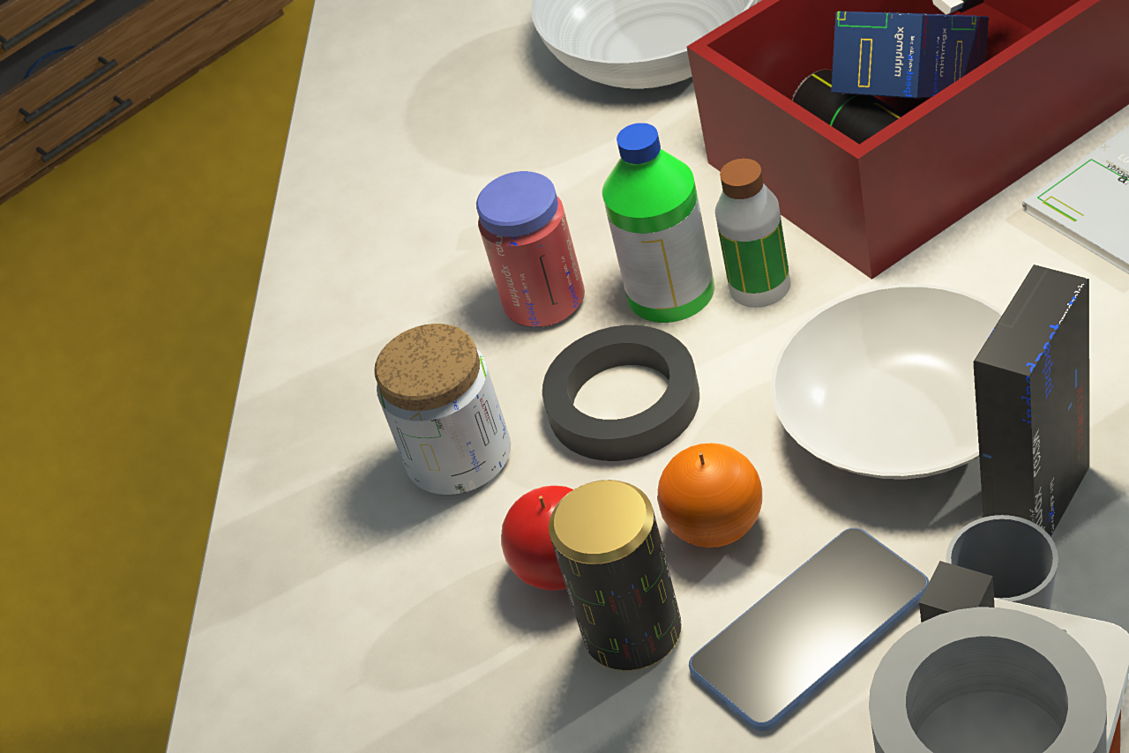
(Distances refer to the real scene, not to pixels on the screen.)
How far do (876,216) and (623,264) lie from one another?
0.190 m

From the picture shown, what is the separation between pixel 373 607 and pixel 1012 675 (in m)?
0.515

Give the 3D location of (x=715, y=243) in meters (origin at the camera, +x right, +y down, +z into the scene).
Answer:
(0.119, -0.104, 1.530)

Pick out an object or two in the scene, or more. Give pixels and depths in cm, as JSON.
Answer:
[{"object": "box", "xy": [1035, 399], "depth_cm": 115.9}]

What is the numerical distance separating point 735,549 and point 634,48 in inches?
22.59

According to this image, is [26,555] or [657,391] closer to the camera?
[657,391]

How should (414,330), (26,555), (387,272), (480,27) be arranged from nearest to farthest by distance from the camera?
(414,330)
(387,272)
(480,27)
(26,555)

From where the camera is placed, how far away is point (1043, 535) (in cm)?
116.7

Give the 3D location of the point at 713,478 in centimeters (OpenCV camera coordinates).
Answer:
(9.8, 6.7, 128.1)

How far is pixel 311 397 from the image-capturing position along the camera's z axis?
4.921 ft

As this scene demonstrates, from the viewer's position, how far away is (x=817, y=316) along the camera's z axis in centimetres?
139.7

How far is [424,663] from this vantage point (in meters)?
1.303

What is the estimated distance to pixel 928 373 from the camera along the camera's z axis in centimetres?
138.8

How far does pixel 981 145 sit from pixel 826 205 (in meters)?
0.124

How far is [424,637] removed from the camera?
4.325ft

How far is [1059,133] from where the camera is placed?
1513 millimetres

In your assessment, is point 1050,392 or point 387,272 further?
point 387,272

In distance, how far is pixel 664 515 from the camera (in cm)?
130.1
